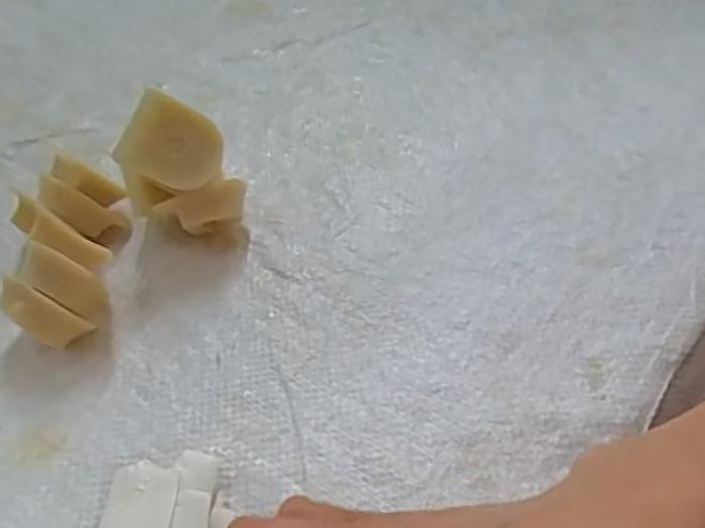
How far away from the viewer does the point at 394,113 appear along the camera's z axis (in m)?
0.467

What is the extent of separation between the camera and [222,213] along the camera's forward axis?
1.222 feet

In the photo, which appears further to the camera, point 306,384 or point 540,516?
point 306,384

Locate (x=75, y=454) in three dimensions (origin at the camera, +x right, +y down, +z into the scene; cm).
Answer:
(-11.5, 7.9, 30.6)

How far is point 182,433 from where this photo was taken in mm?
311

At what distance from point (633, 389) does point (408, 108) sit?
0.234 metres

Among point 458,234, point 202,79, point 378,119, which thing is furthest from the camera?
point 202,79

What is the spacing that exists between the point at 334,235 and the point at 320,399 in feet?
0.336

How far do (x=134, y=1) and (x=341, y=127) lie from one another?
256mm

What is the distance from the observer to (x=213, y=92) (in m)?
0.499

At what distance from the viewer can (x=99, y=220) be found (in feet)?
1.265

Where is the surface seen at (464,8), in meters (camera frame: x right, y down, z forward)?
(0.086, -0.194, 0.560)

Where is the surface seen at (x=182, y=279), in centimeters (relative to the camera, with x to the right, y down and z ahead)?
(-8.6, 0.8, 37.2)

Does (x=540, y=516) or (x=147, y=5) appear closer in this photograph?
(x=540, y=516)

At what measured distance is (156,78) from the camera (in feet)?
1.673

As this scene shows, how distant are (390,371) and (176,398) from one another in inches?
3.74

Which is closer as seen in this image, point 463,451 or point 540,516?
point 540,516

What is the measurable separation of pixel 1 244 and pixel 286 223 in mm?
155

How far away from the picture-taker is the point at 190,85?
50.6 cm

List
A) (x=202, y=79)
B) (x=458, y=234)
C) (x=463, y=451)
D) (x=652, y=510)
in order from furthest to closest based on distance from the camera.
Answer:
(x=202, y=79) → (x=458, y=234) → (x=463, y=451) → (x=652, y=510)

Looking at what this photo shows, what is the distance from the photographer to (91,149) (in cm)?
46.1

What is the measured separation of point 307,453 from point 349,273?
10.2cm

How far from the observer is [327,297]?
0.358 m
